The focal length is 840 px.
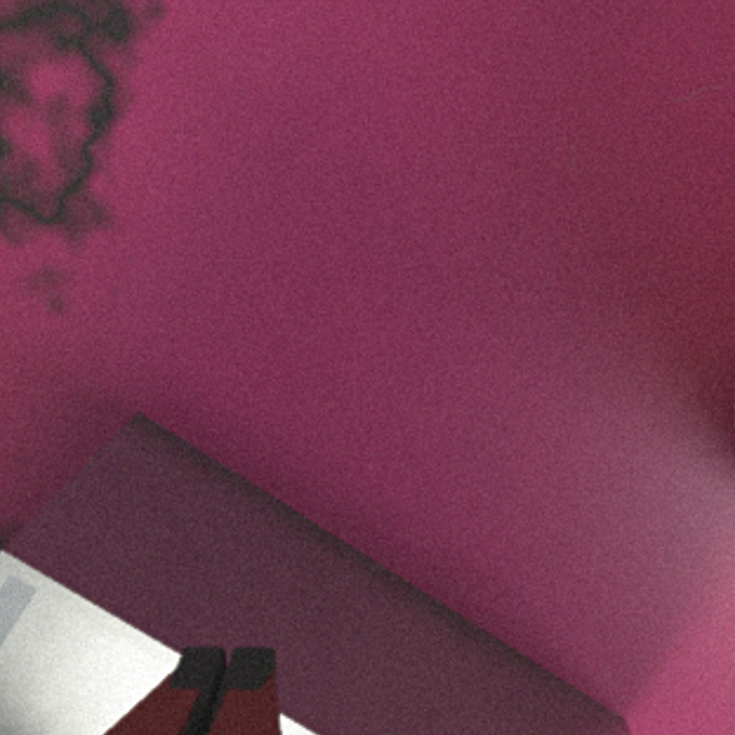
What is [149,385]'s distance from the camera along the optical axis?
0.615 feet

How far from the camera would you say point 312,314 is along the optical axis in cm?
18.1

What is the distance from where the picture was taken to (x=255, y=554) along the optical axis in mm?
168

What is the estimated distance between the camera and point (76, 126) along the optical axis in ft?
0.57

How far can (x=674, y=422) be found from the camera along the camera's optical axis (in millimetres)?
182

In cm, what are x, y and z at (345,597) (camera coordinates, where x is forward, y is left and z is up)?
(17.5, 0.5, -4.8)

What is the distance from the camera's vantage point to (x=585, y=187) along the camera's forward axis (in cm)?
16.9

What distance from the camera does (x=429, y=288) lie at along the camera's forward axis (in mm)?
177

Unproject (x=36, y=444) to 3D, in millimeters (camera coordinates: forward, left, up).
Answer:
(193, 75, -17)

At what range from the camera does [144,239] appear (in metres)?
0.18

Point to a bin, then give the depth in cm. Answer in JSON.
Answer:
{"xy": [347, 696], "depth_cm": 14.7}
